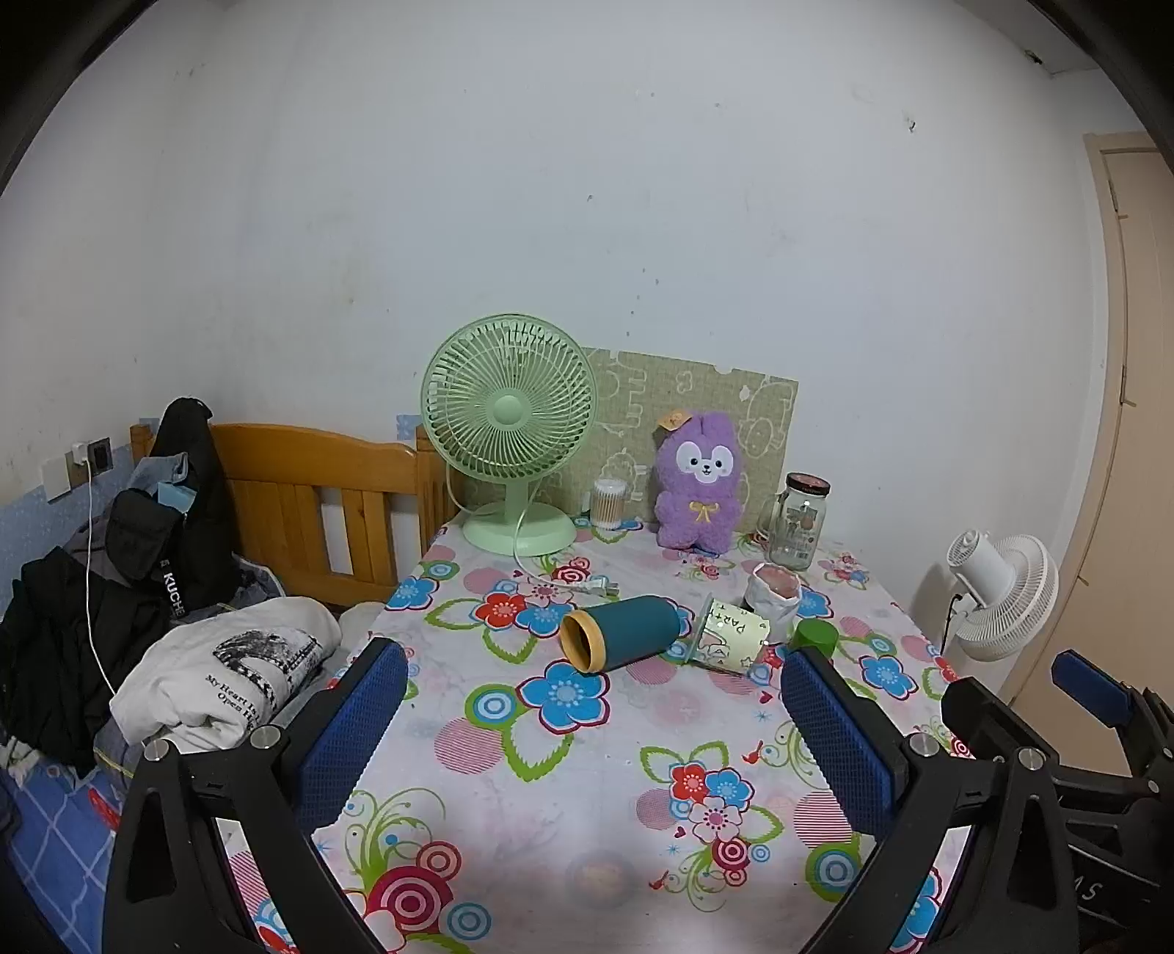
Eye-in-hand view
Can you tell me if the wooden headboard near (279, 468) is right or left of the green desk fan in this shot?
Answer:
Left.
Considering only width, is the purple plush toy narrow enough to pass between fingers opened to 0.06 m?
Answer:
Nope.
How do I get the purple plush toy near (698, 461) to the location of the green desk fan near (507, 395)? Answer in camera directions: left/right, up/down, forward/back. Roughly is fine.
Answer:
Left by 0.26 m; up by 0.06 m; back by 0.17 m.
